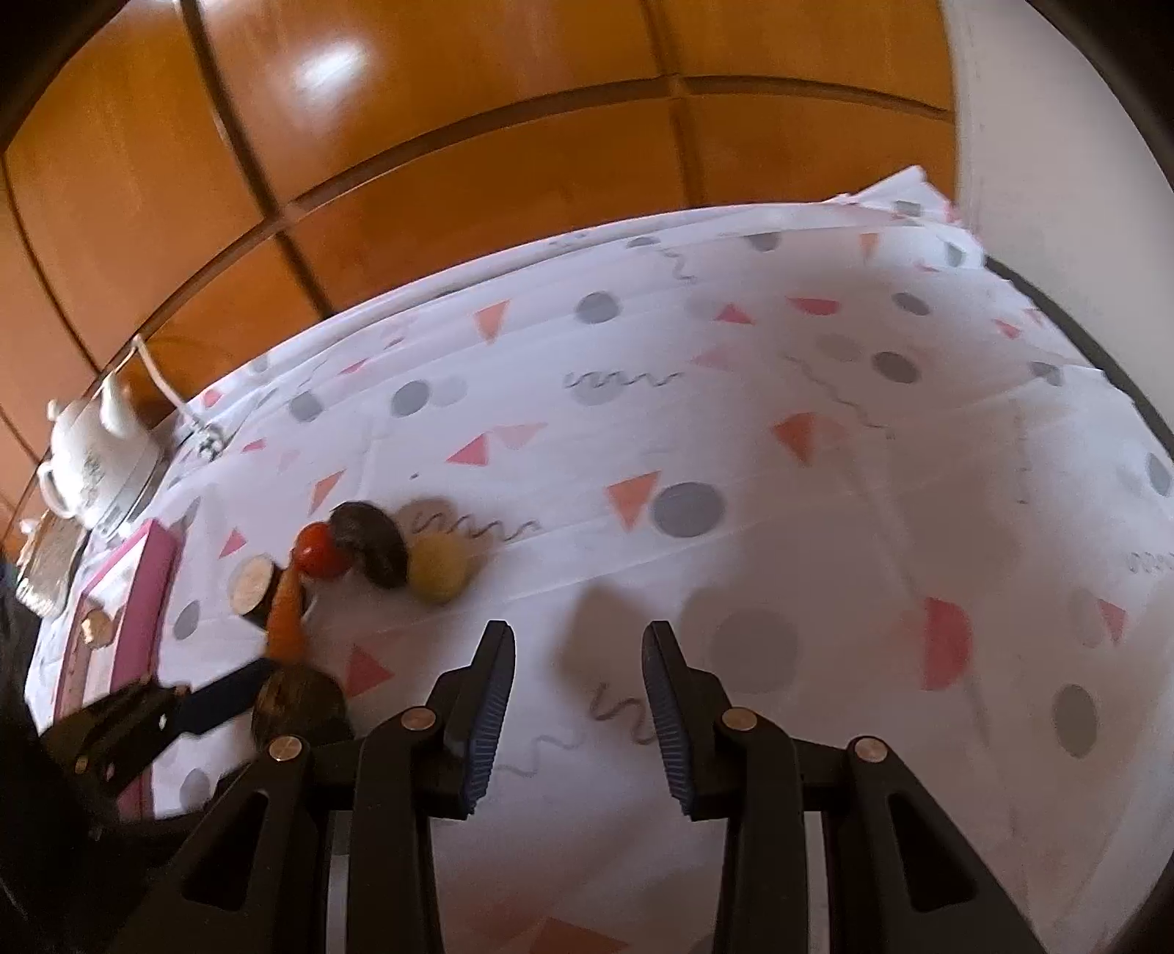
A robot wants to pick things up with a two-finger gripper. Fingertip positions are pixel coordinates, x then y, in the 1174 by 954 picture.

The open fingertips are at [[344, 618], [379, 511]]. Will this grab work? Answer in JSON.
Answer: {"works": true}

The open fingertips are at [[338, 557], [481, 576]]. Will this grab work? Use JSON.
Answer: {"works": true}

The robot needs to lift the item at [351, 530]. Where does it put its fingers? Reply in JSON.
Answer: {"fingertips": [[377, 610], [422, 520]]}

